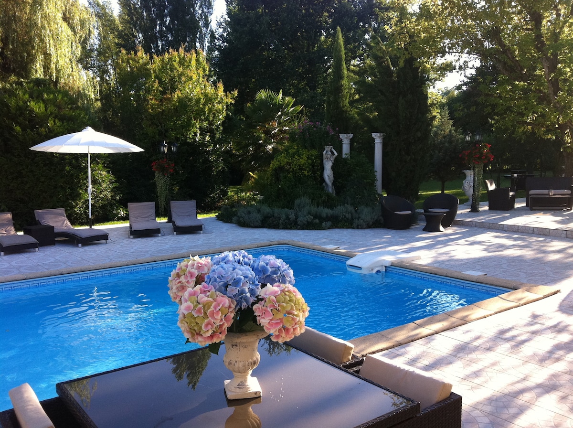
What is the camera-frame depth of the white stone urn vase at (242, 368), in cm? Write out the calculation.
Edge pixels: (246, 332), (244, 398)
True span parallel to the image plane ≈ 31.6 cm
Apparent span = √((246 - 244)² + (398 - 332)²) = 66 px
Focal length ≈ 480 px
Depth = focal length · true span / apparent span = 480 · 31.6 / 66 = 229.8 cm
